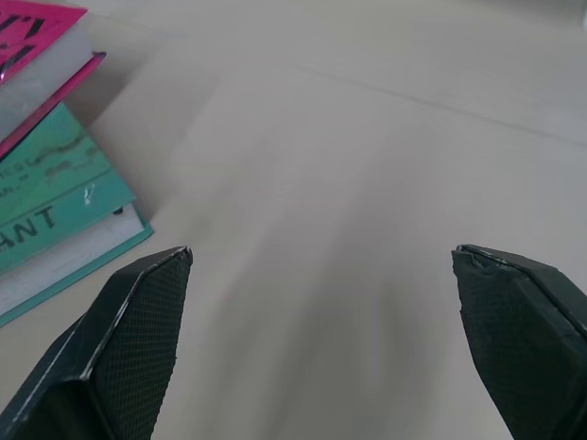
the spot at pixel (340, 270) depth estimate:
20 centimetres
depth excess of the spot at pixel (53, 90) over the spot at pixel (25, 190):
3 centimetres
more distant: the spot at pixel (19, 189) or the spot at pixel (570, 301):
the spot at pixel (19, 189)
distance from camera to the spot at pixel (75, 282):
20 centimetres
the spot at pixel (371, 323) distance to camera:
18 centimetres
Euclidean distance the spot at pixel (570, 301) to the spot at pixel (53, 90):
28 centimetres
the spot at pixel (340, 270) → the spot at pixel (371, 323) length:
3 centimetres
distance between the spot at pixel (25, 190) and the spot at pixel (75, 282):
6 centimetres
